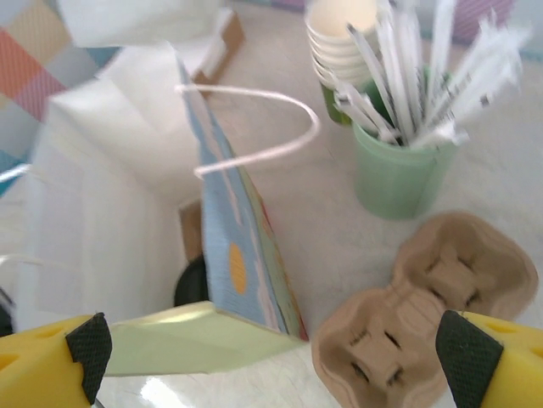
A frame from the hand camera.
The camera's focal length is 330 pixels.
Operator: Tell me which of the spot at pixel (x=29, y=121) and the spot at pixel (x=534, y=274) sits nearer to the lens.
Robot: the spot at pixel (x=534, y=274)
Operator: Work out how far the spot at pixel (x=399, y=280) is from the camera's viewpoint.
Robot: about 315mm
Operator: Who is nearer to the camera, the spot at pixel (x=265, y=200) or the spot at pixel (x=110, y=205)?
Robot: the spot at pixel (x=110, y=205)
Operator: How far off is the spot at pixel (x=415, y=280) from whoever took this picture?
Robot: about 334mm
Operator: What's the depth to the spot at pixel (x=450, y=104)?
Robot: about 306mm
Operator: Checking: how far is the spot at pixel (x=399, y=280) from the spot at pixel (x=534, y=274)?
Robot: about 111mm
